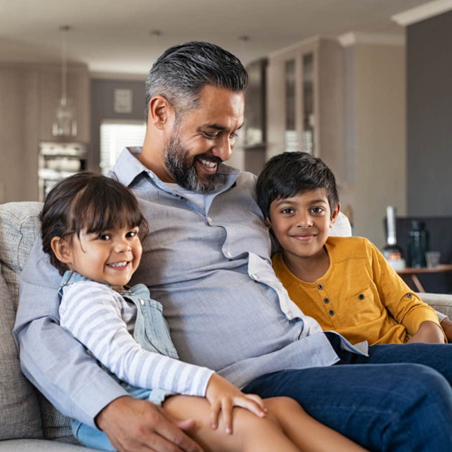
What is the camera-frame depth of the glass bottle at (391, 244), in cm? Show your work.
Edges: (387, 206), (399, 271)
True span across the view ≈ 40.4 cm
Apparent span = √((399 - 387)² + (271 - 206)²) = 66 px
Focal length ≈ 700 px
Depth = focal length · true span / apparent span = 700 · 40.4 / 66 = 428.5 cm
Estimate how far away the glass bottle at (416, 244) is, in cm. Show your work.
Edges: (419, 220), (416, 268)
True span across the view ≈ 30.6 cm
Apparent span = √((419 - 416)² + (268 - 220)²) = 48 px
Depth = focal length · true span / apparent span = 700 · 30.6 / 48 = 446.2 cm
